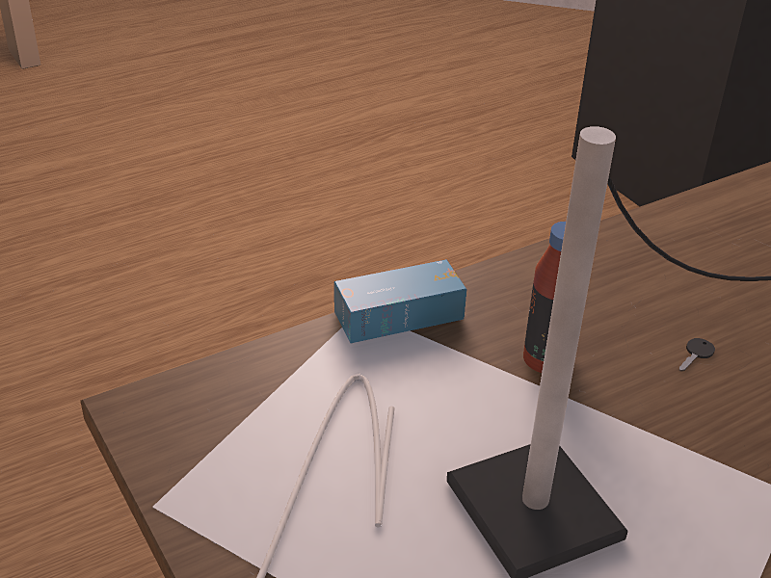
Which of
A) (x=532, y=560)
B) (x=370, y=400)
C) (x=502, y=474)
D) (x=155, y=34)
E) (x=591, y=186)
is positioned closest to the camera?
(x=591, y=186)

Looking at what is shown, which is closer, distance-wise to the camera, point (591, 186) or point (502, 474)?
point (591, 186)

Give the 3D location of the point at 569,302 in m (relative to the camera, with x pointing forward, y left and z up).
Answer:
(0.728, -0.126, -0.010)

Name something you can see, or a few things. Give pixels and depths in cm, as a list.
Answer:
- key (698, 351): 104.0 cm

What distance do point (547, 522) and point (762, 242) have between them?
1.690 feet

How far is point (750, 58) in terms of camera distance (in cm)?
244.7

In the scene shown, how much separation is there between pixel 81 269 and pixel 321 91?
1.088 m

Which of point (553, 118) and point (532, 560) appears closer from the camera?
point (532, 560)

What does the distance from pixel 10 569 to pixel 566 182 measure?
1.769m

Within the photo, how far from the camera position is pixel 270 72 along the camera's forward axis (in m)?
3.422

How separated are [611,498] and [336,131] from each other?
2.356 meters

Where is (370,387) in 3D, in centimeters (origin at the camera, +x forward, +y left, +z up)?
(98.2, 1.4, -9.2)

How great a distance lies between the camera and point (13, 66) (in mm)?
3405

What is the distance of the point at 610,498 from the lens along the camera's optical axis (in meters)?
0.891

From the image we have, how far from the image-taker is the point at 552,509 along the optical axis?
86.1 centimetres

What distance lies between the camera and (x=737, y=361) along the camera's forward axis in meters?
1.034

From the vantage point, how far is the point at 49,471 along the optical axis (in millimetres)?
2059

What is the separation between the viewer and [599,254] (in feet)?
3.834
